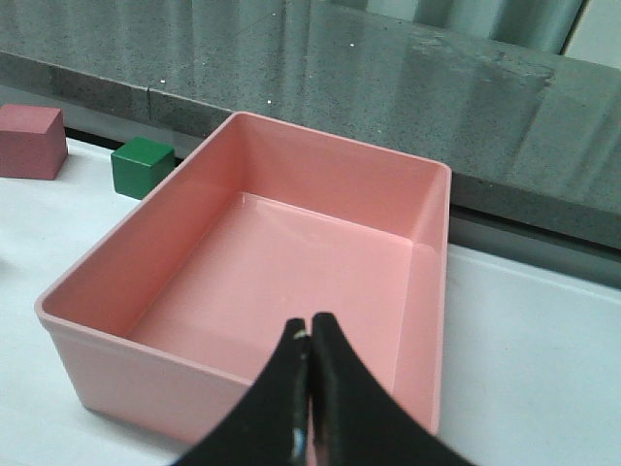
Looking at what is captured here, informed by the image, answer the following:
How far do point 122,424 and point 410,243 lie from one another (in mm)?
341

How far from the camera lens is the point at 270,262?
478mm

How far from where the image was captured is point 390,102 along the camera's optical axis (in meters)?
0.638

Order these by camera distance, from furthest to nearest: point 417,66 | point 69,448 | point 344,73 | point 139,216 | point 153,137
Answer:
point 417,66 > point 344,73 > point 153,137 > point 139,216 > point 69,448

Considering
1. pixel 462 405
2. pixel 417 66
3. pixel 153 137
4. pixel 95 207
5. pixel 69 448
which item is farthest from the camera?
pixel 417 66

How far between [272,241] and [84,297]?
0.719ft

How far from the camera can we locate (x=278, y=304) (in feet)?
1.427

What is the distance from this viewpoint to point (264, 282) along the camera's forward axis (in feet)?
1.487

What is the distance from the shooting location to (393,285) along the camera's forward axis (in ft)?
1.576

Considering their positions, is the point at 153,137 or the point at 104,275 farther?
the point at 153,137

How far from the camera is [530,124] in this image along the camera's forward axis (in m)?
0.649

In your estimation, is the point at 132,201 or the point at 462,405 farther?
the point at 132,201

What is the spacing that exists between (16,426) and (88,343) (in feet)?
0.346

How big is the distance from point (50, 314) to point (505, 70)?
81.1cm

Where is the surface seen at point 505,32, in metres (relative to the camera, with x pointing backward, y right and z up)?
(-1.018, 0.417, 0.399)

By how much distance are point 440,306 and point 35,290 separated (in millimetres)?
336

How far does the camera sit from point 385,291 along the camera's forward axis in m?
0.471

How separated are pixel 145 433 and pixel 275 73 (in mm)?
481

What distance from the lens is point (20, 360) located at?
1.179 ft

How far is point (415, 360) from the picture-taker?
342 millimetres

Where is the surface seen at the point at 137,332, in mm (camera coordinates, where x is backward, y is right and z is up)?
(-386, -136, -89)

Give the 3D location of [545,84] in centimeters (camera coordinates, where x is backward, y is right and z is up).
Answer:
(-81.2, 40.1, 23.0)

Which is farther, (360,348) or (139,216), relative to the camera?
(360,348)
